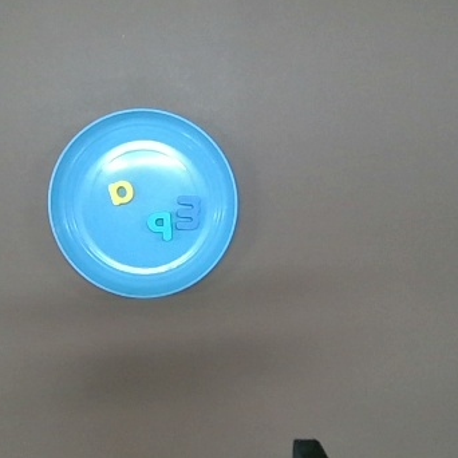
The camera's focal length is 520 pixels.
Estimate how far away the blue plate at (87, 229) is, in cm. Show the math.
Actual span ≈ 19.8 cm
Edge pixels: (48, 203), (237, 203)
Span in the image = 237 - 48 = 189 px
Distance from the camera = focal length × actual span / span in the image = 520 × 19.8 / 189 = 54.5 cm
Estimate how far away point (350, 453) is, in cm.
61.6
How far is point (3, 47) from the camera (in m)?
0.54
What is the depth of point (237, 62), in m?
0.55
